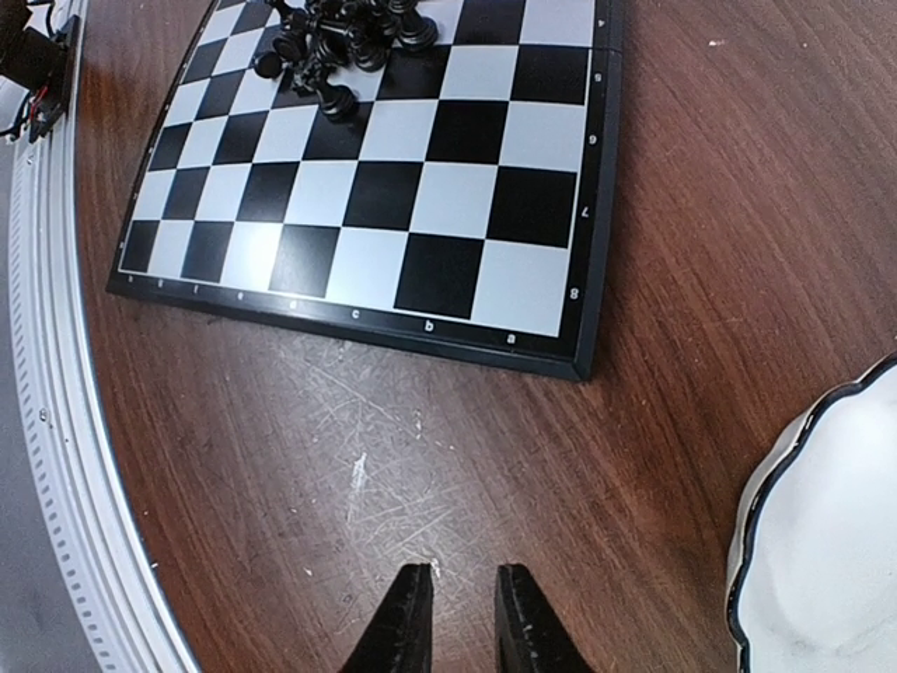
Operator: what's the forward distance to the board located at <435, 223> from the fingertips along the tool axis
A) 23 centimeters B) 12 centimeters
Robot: B
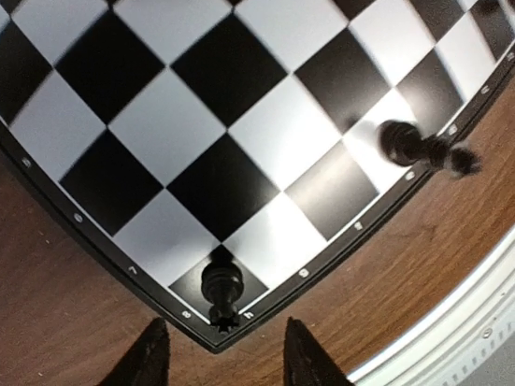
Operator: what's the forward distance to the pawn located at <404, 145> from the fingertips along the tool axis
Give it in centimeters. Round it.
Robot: 4 centimeters
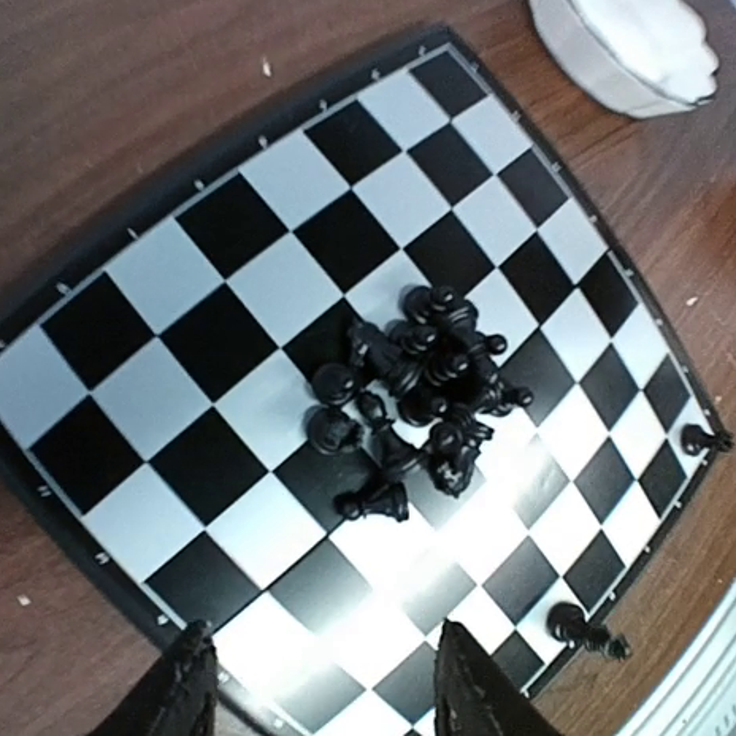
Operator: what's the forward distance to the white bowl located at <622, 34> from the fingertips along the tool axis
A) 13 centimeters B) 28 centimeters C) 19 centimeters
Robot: B
